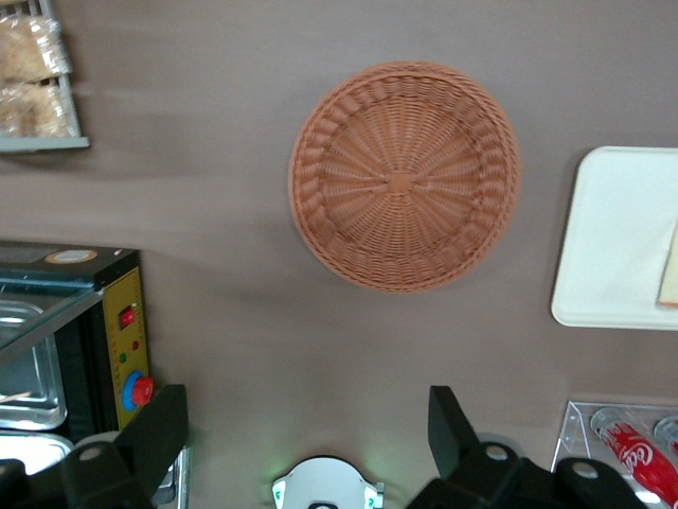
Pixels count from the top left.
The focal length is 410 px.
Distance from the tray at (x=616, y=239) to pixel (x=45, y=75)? That's roughly 31.5 inches.
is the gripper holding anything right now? No, nothing held
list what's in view A round wicker basket, a white tray with something pale on it, a black and yellow toaster oven, clear bags on a rack, red cans in a clear bin, a white device with green lights, and black gripper parts.
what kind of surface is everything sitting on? Plain grey-brown tabletop
